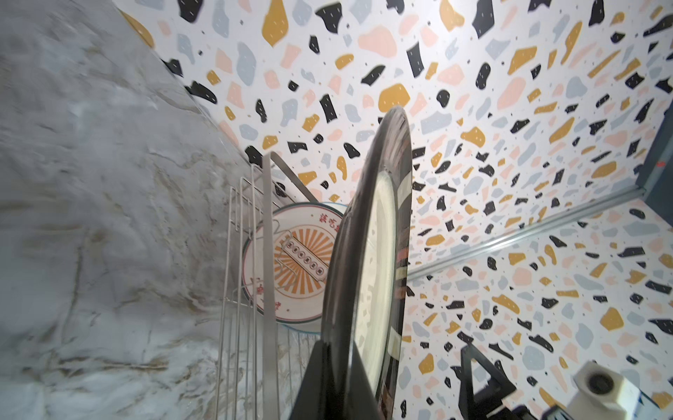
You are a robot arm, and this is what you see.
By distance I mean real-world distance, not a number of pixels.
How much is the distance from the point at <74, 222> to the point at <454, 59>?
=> about 0.60m
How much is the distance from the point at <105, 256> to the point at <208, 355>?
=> about 0.14m
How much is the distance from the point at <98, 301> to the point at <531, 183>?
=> about 0.95m
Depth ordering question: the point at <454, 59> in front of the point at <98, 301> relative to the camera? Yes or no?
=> no
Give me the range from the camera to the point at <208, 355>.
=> about 0.27m
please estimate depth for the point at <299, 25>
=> about 0.40m
